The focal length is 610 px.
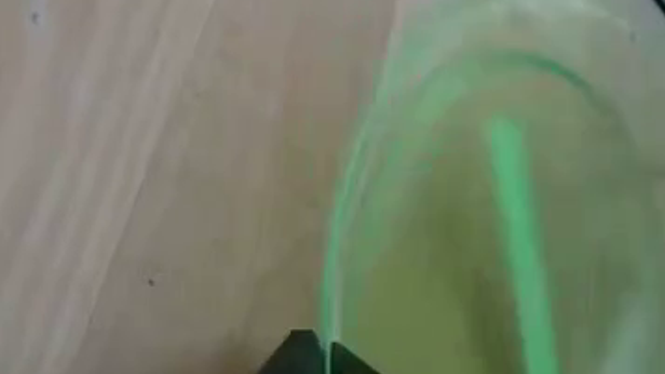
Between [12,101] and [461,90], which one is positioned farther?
[461,90]

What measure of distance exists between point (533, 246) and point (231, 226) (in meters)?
0.109

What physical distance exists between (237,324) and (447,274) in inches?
2.61

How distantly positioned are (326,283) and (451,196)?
0.053 m

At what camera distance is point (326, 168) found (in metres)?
0.127

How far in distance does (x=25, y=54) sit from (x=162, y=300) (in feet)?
0.135

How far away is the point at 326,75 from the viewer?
0.133 m

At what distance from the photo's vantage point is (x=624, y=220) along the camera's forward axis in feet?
0.764

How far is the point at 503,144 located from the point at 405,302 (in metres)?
0.069

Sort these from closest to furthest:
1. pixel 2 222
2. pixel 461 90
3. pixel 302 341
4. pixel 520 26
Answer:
pixel 2 222 → pixel 302 341 → pixel 461 90 → pixel 520 26

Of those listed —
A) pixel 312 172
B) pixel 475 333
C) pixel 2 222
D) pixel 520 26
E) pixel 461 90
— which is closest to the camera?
pixel 2 222

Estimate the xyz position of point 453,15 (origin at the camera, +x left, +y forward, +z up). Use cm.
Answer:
(-3.3, 17.9, 4.8)

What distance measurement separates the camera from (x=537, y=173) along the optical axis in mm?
194

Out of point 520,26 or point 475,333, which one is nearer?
point 475,333

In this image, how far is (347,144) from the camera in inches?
5.27

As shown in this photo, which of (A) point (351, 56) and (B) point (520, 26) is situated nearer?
(A) point (351, 56)

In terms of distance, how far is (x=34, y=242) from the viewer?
0.251ft

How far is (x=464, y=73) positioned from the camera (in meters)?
0.177

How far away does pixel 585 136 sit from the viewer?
22.4 centimetres

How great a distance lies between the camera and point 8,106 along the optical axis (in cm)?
7.7

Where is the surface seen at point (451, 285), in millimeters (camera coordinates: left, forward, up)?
(-29, 150, -25)

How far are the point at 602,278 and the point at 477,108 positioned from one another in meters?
0.079

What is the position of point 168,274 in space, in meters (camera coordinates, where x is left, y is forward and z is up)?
(0.026, 0.093, -0.014)
